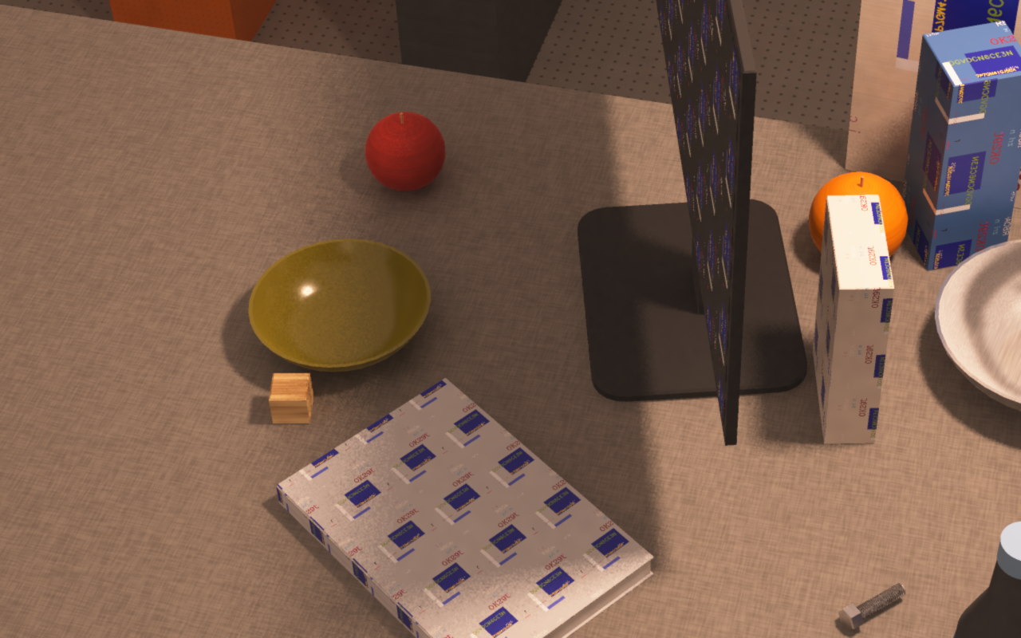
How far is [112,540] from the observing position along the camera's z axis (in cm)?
151.2

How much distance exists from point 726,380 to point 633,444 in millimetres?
210

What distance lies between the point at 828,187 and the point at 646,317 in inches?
7.26

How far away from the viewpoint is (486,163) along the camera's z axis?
5.891ft

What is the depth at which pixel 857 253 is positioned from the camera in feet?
4.773

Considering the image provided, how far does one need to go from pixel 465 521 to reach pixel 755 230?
39.4 cm

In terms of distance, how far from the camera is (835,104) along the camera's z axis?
292.4cm

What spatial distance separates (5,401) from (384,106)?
1.496ft

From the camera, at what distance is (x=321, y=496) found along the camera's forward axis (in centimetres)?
150.7

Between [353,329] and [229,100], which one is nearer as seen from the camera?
[353,329]

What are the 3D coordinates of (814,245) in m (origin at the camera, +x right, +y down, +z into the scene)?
(0.255, -0.062, 1.703)

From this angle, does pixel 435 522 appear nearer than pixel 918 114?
Yes

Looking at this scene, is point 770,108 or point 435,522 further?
point 770,108

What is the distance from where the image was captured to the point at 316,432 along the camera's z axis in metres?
1.579

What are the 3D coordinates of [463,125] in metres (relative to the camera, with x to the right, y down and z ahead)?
(-0.042, -0.174, 1.833)

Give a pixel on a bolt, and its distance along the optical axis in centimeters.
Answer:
[869,607], 142.5 centimeters

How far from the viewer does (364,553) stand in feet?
4.815

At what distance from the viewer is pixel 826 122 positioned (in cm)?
289.7
